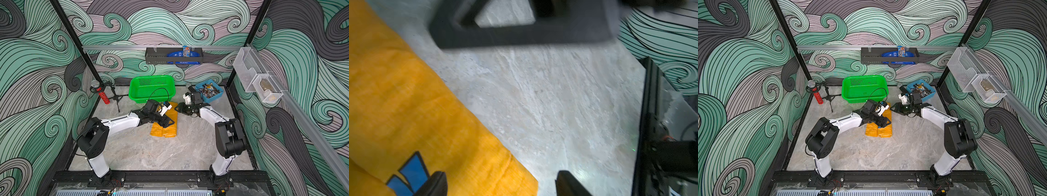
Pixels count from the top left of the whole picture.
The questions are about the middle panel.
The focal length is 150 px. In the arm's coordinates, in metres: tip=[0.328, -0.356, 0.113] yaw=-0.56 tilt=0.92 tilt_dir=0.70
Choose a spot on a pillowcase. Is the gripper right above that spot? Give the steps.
Pillowcase: pixel (391, 98)
Spot straight below the gripper: (479, 170)
Gap right in the image ≈ -0.084 m
Gap up in the image ≈ 0.057 m
Image right, in the arm's axes = (cos(yaw), sin(yaw)) = (cos(-0.56), sin(-0.56)) = (0.847, -0.531)
Image up, in the arm's axes = (-sin(yaw), cos(yaw)) = (0.531, 0.847)
Move = gap right × image right + gap up × image up = -0.084 × (0.847, -0.531) + 0.057 × (0.531, 0.847) = (-0.041, 0.093) m
Target = tip + move = (0.328, -0.356) + (-0.041, 0.093) = (0.287, -0.263) m
Length of the move = √((-0.041)² + 0.093²) = 0.102 m
Lined up (within 0.02 m)? 0.102 ≥ 0.02, so no
